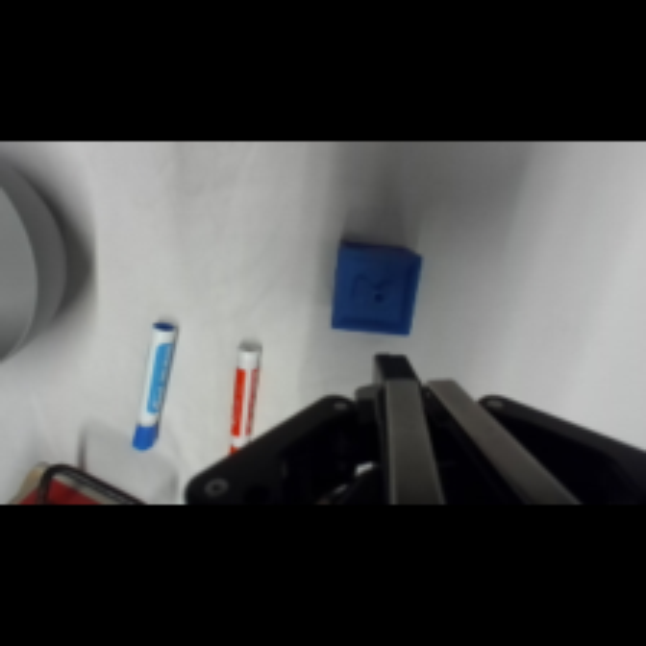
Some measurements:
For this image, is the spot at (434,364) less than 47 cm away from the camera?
Yes.

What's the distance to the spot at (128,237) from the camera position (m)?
Its depth is about 0.274 m.

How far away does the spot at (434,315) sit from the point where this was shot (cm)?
27.8 cm.

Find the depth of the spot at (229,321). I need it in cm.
28.8 cm, roughly.

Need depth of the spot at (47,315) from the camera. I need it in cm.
About 25.0 cm from the camera.

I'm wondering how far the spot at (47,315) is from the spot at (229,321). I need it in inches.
Estimated: 5.0 in.

